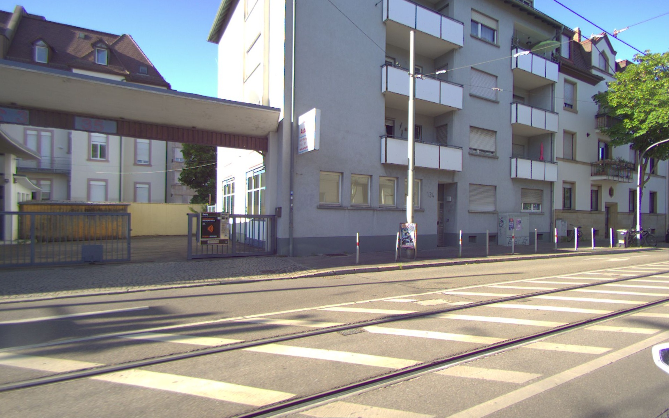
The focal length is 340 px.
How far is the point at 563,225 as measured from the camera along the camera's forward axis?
21.3 metres

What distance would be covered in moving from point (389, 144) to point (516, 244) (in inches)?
346

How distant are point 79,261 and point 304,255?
6714 millimetres

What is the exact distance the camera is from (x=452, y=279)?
8289 mm

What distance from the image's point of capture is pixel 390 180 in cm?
1503

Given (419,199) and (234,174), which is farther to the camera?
(234,174)

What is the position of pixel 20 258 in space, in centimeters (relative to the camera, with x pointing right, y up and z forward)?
(-951, -135, 1030)

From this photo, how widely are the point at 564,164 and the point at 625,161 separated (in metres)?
6.09

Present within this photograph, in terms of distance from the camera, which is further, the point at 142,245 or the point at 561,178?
the point at 561,178

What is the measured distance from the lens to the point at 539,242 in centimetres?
1803

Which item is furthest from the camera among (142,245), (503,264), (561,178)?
(561,178)

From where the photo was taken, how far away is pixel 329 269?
9.83 meters

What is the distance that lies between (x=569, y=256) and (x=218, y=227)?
13.2 metres

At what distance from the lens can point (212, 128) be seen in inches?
468

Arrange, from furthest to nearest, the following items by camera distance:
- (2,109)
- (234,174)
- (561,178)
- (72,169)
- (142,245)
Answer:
(72,169)
(561,178)
(234,174)
(142,245)
(2,109)

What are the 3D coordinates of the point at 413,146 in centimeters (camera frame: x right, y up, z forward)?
(332, 272, 1486)

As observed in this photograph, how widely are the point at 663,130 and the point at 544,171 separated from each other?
23.8ft

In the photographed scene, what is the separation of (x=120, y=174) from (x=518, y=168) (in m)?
30.4

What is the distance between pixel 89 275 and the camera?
26.8ft

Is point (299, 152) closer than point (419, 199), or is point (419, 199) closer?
point (299, 152)

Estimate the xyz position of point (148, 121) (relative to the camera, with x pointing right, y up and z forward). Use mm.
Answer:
(-5906, 2704, 10751)

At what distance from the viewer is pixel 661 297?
21.1 ft

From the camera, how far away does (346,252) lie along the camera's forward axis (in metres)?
13.0
